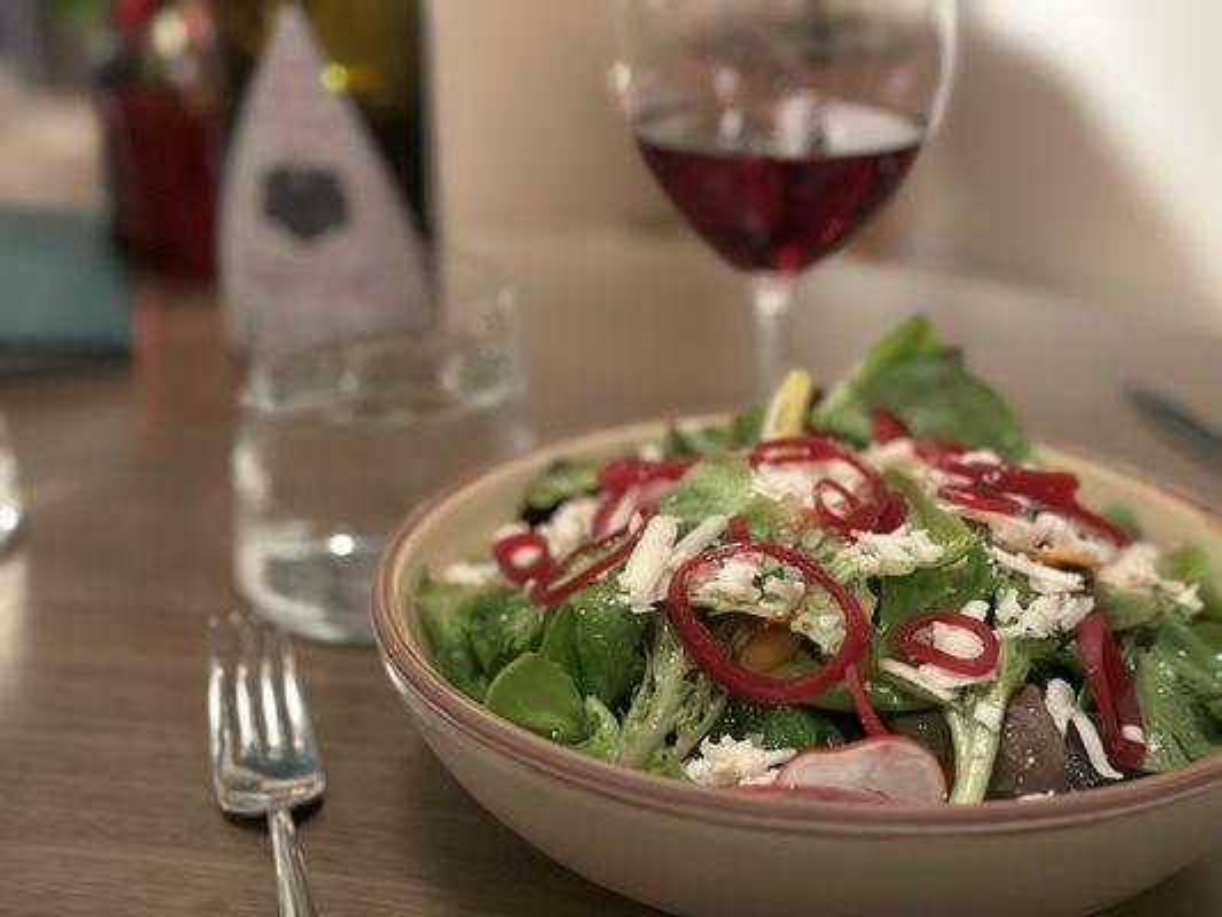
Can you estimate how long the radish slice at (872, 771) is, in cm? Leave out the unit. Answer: 3.4
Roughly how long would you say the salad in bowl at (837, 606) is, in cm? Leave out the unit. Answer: 18.2
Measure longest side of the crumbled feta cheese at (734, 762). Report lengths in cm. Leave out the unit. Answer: 2.4
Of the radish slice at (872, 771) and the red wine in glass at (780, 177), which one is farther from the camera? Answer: red wine in glass
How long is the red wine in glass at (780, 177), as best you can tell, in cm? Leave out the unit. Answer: 7.2
